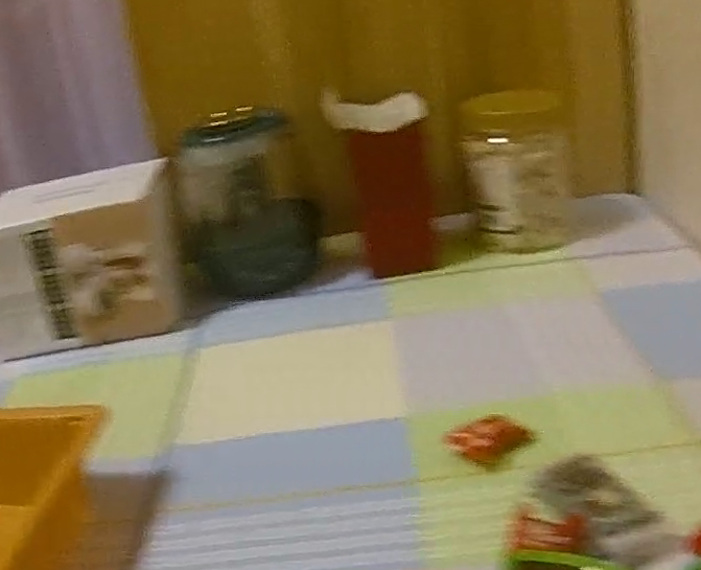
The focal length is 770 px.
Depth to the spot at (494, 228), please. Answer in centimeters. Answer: Approx. 73.1 cm
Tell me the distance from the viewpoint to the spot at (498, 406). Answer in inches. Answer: Approx. 20.1 in
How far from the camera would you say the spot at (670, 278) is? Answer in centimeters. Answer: Approx. 63.7 cm
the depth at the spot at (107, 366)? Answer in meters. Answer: Approx. 0.668 m
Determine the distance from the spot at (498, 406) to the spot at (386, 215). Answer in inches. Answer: Approx. 9.6 in
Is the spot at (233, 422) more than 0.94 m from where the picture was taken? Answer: No
